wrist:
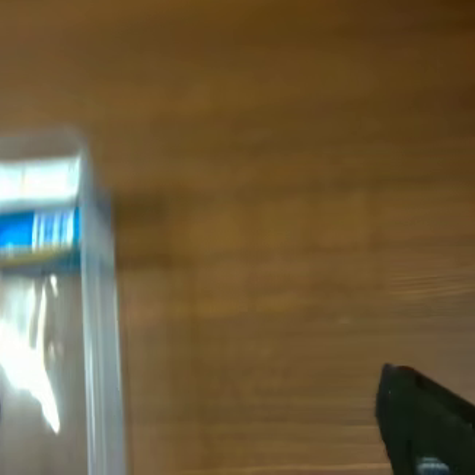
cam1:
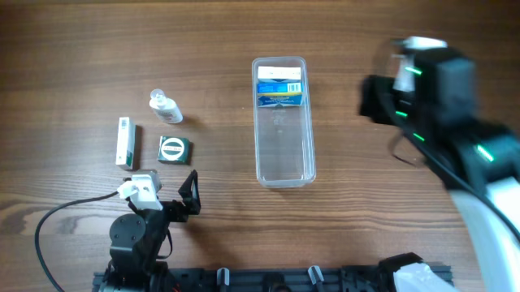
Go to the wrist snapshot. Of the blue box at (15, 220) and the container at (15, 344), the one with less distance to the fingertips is the blue box.
